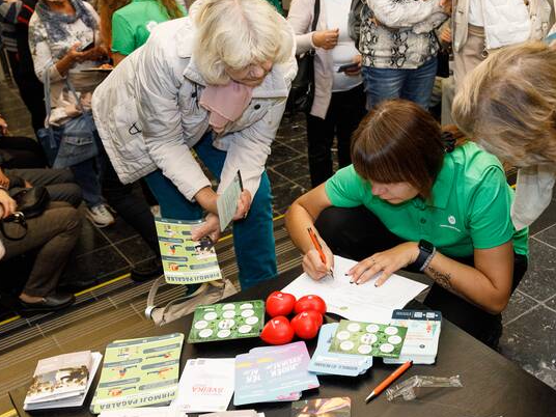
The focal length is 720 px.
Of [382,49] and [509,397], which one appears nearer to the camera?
[509,397]

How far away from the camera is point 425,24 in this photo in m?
3.07

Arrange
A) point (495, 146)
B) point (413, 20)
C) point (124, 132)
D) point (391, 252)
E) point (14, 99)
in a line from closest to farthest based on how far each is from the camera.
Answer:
point (495, 146) → point (391, 252) → point (124, 132) → point (413, 20) → point (14, 99)

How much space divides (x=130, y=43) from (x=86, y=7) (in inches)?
33.9

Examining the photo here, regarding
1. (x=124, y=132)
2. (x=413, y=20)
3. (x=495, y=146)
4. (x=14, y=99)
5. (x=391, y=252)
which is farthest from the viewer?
(x=14, y=99)

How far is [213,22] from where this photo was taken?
6.41 feet

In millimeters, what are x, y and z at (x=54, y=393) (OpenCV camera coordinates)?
(-447, 375, 1583)

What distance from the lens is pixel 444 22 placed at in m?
3.13

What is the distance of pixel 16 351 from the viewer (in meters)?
3.01

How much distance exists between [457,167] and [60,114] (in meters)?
2.20

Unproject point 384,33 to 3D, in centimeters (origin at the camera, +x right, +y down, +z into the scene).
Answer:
(46, -76, 308)

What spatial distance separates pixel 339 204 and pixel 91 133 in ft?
5.82

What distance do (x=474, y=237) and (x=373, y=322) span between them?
385 millimetres

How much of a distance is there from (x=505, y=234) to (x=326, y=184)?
23.1 inches

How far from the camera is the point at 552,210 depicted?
330 centimetres

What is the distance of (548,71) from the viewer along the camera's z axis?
1266 millimetres

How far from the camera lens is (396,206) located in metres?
2.03

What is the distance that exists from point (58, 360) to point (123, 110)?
910 mm

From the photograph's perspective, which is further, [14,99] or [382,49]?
[14,99]

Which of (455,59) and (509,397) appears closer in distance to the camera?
(509,397)

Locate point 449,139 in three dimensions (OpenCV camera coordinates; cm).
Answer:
(45, -18, 182)

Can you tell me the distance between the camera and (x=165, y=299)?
10.5 ft

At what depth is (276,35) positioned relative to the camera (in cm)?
197
